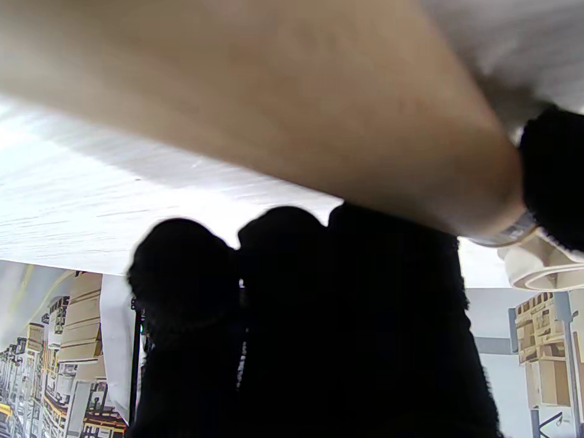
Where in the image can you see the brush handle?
(278, 113)

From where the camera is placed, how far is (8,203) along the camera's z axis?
150 millimetres

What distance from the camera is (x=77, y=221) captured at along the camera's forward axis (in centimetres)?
18.0

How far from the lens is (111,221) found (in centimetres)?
17.9

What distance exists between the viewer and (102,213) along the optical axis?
164 mm

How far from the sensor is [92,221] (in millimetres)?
180

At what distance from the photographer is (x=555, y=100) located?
79 mm
